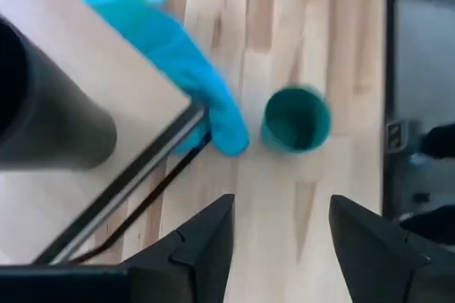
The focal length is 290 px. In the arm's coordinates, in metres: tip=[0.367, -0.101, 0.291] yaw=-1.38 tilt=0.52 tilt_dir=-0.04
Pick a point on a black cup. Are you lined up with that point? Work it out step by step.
Black cup: at (43, 129)
Going straight down, the gripper lands at: (242, 206)
Gap right in the image ≈ -0.112 m
Gap up in the image ≈ 0.038 m
Image right, in the arm's axes = (cos(yaw), sin(yaw)) = (cos(-1.38), sin(-1.38)) = (0.190, -0.982)
Image up, in the arm's axes = (-sin(yaw), cos(yaw)) = (0.982, 0.190)
Move = gap right * image right + gap up * image up = -0.112 * (0.190, -0.982) + 0.038 * (0.982, 0.190) = (0.016, 0.117) m
Goal = tip + move = (0.367, -0.101) + (0.016, 0.117) = (0.383, 0.016) m
Distance to move = sqrt(0.016^2 + 0.117^2) = 0.118 m
Lined up (within 0.02 m)? 0.118 >= 0.02, so no
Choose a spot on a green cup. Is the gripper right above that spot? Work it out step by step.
Green cup: at (296, 126)
Going straight down, the gripper lands at: (242, 206)
Gap right in the image ≈ 0.077 m
Gap up in the image ≈ 0.113 m
Image right, in the arm's axes = (cos(yaw), sin(yaw)) = (cos(-1.38), sin(-1.38)) = (0.190, -0.982)
Image up, in the arm's axes = (-sin(yaw), cos(yaw)) = (0.982, 0.190)
Move = gap right * image right + gap up * image up = 0.077 * (0.190, -0.982) + 0.113 * (0.982, 0.190) = (0.126, -0.054) m
Goal = tip + move = (0.367, -0.101) + (0.126, -0.054) = (0.493, -0.155) m
Distance to move = sqrt(0.126^2 + (-0.054)^2) = 0.137 m
Lined up (within 0.02 m)? 0.137 >= 0.02, so no
